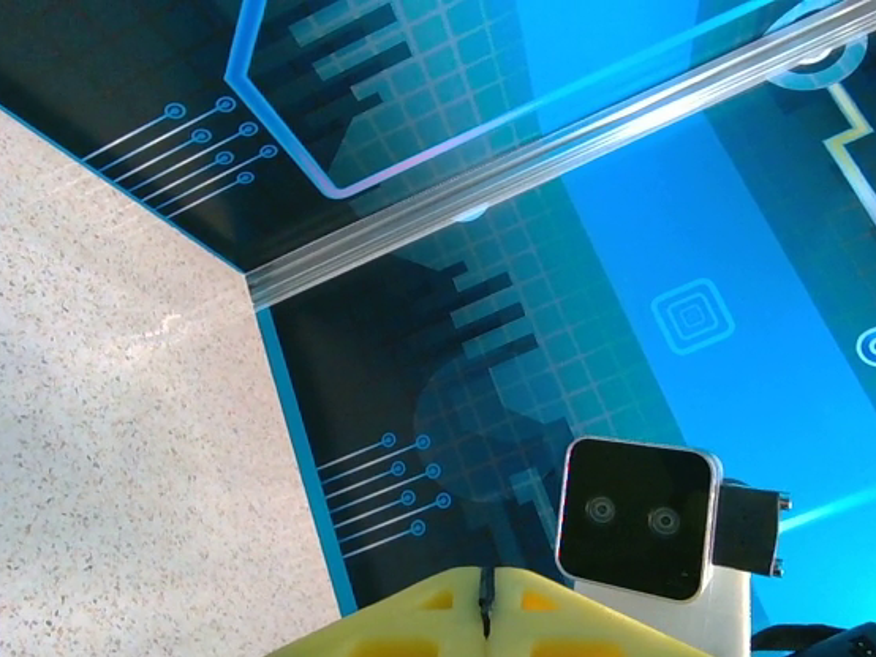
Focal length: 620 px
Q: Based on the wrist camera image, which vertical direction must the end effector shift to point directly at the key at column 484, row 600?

up

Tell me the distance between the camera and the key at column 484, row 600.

7.8 centimeters

